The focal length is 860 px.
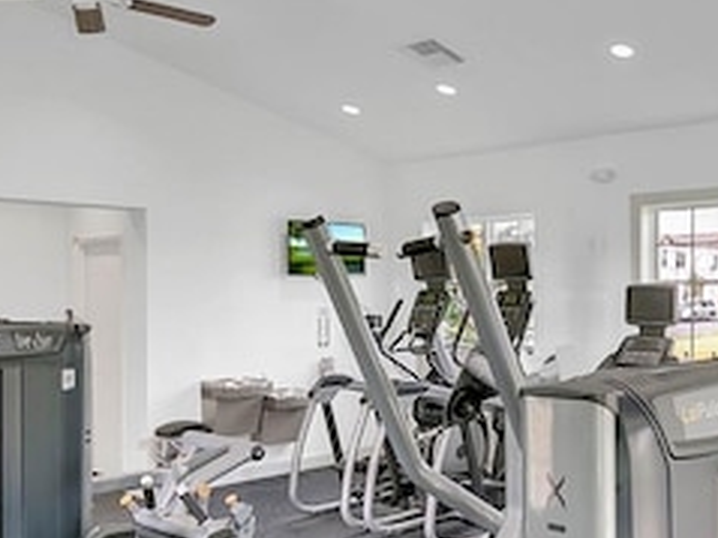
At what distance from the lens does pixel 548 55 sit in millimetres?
5082

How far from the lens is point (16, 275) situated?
7703mm

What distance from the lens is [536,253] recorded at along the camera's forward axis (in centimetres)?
671

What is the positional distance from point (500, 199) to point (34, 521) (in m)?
4.68

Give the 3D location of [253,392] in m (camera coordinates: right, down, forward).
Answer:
(-0.73, 0.95, 6.84)

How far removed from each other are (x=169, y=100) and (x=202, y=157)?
0.47 meters

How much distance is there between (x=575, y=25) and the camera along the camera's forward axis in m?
4.62

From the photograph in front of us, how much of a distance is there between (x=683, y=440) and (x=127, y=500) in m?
2.17

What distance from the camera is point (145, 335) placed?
6818 mm

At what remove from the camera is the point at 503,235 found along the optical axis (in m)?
7.06

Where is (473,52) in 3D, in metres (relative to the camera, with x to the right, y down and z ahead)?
(0.74, -1.34, 5.34)

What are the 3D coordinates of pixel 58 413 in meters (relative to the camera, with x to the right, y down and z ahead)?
(-0.98, 0.50, 3.23)

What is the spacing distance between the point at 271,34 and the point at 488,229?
2367mm

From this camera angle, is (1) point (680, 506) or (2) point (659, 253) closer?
(1) point (680, 506)

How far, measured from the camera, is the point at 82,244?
310 inches

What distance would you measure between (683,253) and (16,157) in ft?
14.9

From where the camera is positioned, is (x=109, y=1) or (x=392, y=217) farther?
(x=392, y=217)

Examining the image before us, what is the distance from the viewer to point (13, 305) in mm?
7671

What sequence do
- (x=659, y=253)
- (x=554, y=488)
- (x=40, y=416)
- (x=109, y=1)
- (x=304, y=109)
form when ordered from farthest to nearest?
(x=304, y=109)
(x=659, y=253)
(x=109, y=1)
(x=40, y=416)
(x=554, y=488)

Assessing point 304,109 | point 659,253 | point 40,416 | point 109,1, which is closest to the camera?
point 40,416

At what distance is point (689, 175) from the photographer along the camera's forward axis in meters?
5.60

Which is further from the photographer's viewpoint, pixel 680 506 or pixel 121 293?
pixel 121 293

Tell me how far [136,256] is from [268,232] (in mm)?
1042
